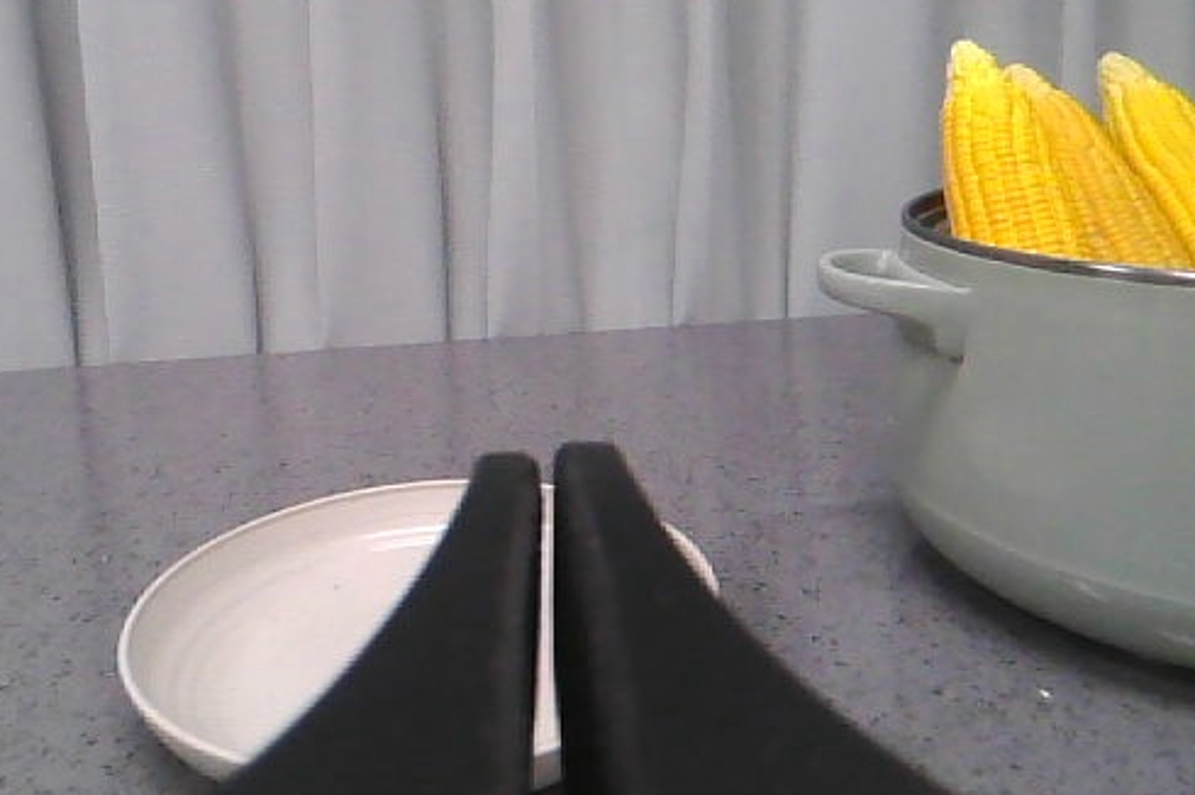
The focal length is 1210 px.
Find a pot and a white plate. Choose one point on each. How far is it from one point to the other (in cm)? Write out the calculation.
Pot: at (1123, 435), depth ≈ 36.8 cm
White plate: at (252, 625), depth ≈ 42.8 cm
Difference in the image plane ≈ 28.6 cm
Depth difference = 42.8 − 36.8 = 6.0 cm
Total distance = √(difference in the image plane² + depth difference²) = √(28.6² + 6.0²) = 29.2 cm
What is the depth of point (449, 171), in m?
0.842
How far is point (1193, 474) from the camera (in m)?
0.356
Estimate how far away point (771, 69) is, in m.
0.847
